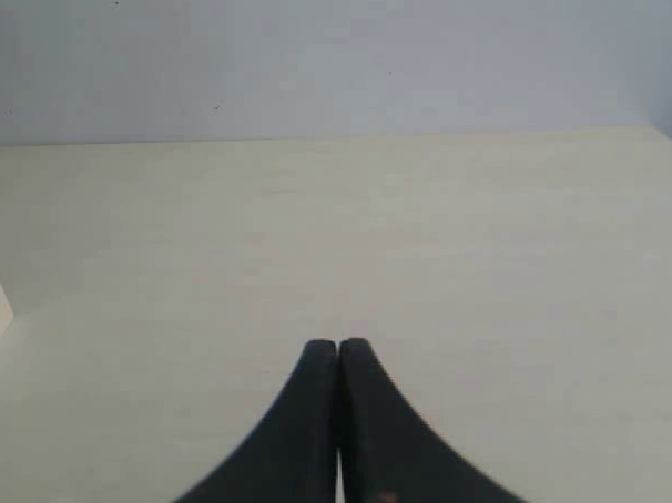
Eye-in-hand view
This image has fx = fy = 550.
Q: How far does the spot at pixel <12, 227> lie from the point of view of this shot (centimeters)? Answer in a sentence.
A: The spot at pixel <12, 227> has a depth from the camera of 51.8 centimeters.
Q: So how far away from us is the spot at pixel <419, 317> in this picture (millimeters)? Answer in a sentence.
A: Looking through the camera, the spot at pixel <419, 317> is about 412 millimeters away.
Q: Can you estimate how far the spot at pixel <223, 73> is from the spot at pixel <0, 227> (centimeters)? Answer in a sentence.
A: The segment joining the spot at pixel <0, 227> and the spot at pixel <223, 73> has a length of 29.1 centimeters.
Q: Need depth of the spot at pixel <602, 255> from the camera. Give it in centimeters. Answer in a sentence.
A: In camera coordinates, the spot at pixel <602, 255> has a depth of 47.9 centimeters.
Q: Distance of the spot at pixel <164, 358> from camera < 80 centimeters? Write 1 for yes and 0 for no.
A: 1
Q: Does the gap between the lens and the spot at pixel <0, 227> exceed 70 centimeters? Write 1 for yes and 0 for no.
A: 0
